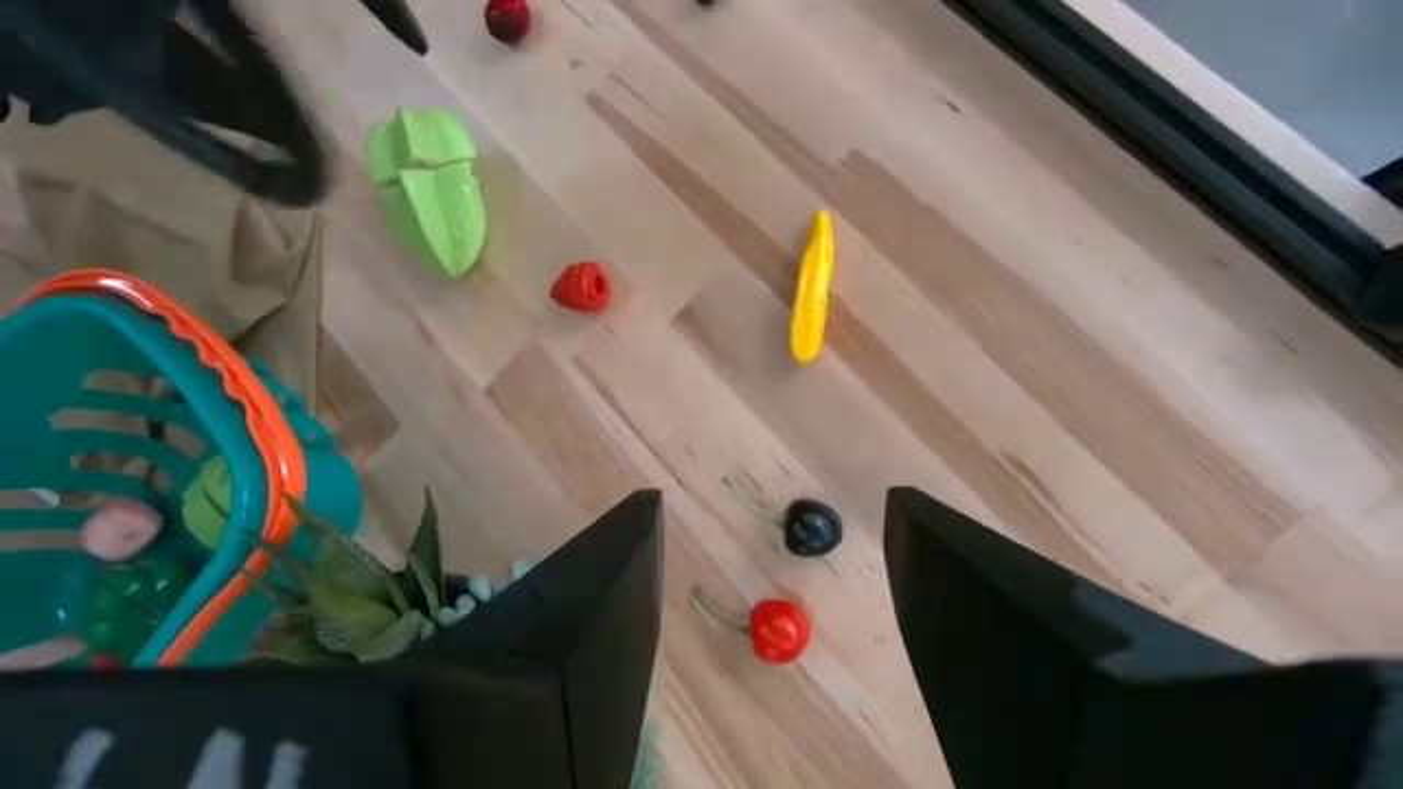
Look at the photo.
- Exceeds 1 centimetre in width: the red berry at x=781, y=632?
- Yes.
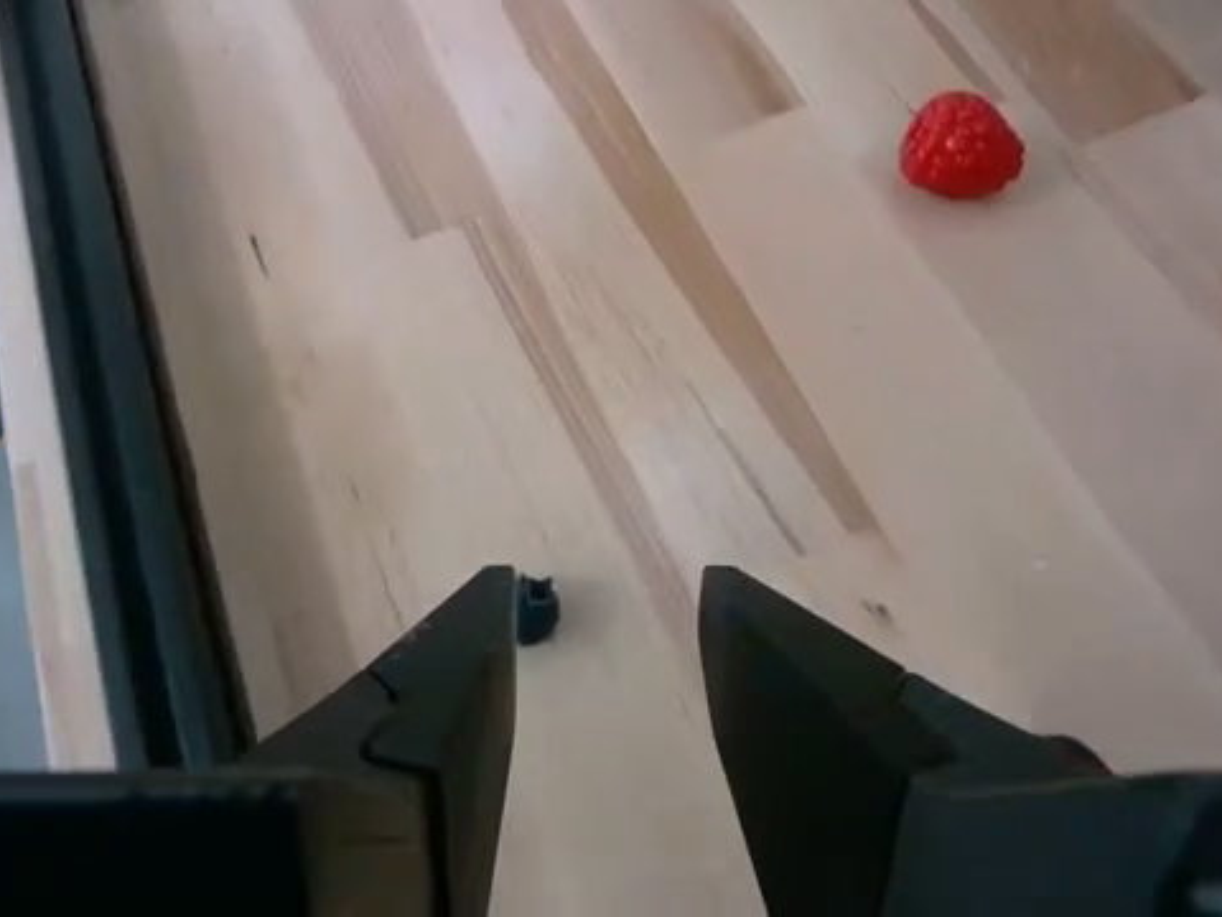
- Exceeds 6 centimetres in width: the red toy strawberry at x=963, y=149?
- No.
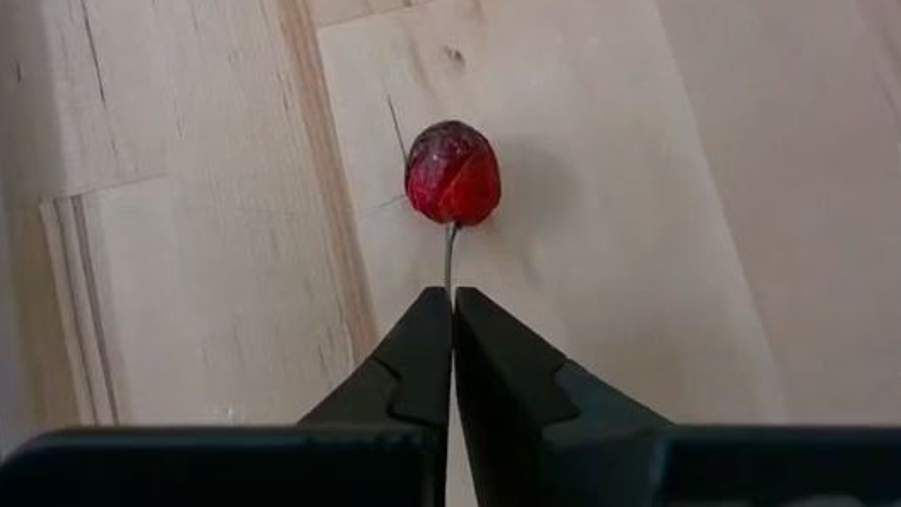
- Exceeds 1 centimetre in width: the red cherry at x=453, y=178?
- Yes.
